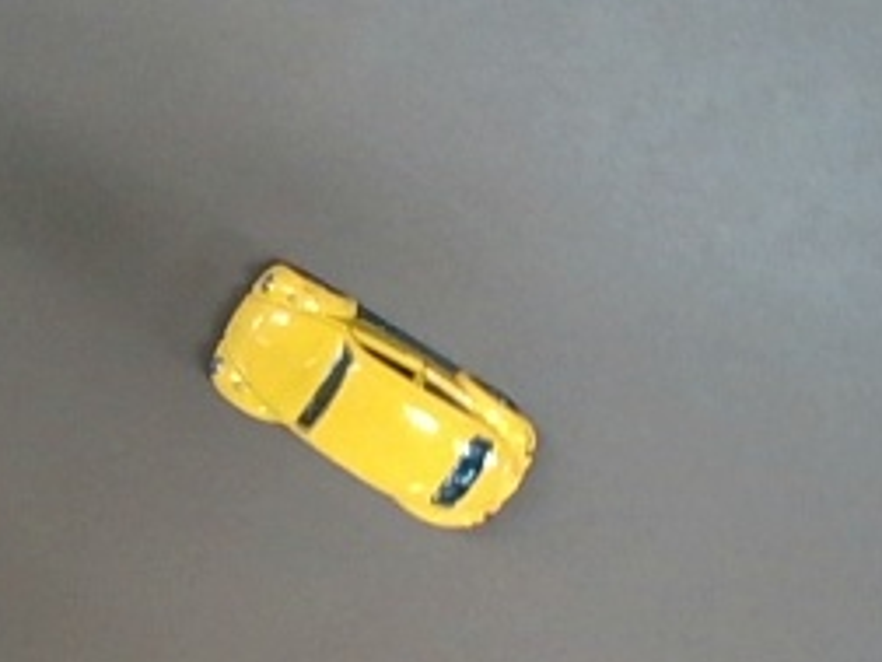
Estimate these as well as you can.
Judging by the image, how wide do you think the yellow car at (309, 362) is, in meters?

0.044 meters

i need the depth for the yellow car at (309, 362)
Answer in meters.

0.399 meters

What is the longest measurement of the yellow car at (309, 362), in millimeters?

101 millimeters

